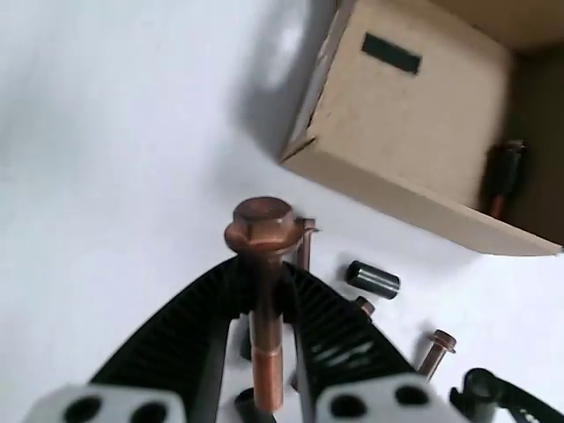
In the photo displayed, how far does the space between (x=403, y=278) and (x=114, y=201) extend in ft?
0.670

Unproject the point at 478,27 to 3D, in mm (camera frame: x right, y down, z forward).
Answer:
(159, -148, 323)

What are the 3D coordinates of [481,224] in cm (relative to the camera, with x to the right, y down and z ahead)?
(12.0, 0.8, 24.0)

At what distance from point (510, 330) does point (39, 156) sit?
0.352 meters

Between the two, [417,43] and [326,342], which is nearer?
[326,342]

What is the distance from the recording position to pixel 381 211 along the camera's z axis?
11.40 inches

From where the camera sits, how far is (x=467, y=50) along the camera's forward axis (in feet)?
1.086

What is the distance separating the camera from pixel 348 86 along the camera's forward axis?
297mm

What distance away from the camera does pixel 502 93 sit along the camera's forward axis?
0.336 meters

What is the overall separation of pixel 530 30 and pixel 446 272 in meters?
0.200

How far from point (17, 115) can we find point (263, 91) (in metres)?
0.152

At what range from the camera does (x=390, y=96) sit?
30.6 cm

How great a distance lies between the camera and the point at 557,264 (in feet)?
1.087

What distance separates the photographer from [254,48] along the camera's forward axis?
0.282 m

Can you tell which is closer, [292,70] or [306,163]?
[306,163]

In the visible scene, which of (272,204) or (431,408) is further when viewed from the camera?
(272,204)

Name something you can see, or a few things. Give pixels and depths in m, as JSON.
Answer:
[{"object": "bolt", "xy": [263, 231], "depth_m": 0.100}]

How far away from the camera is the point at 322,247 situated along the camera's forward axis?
0.277 metres
